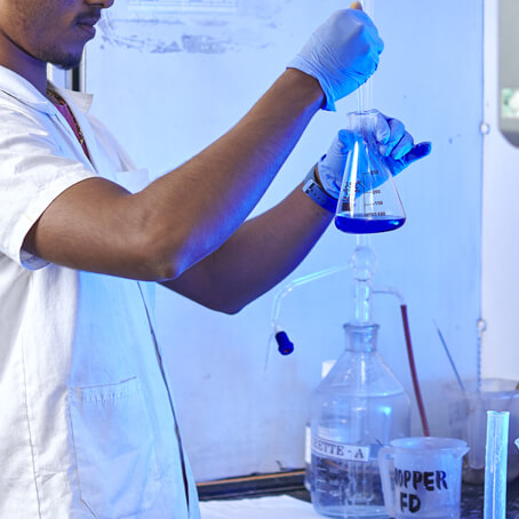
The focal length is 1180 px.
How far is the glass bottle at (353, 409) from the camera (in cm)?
198.4
